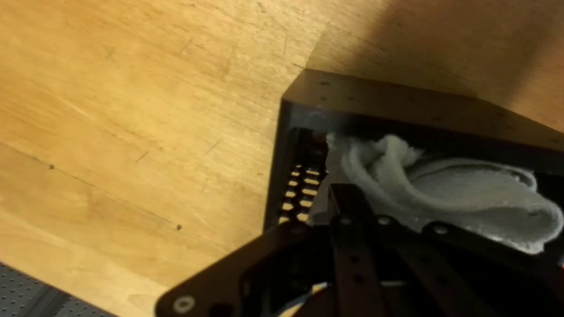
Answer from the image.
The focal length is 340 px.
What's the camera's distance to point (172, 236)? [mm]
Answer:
About 339 millimeters.
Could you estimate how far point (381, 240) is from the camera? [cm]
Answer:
About 11.4 centimeters.
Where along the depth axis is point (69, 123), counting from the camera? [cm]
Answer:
About 31.0 centimeters.
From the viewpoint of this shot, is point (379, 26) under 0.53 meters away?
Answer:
Yes.
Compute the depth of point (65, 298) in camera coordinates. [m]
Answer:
About 0.951 meters.
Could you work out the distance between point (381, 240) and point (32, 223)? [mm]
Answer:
About 386 millimeters.
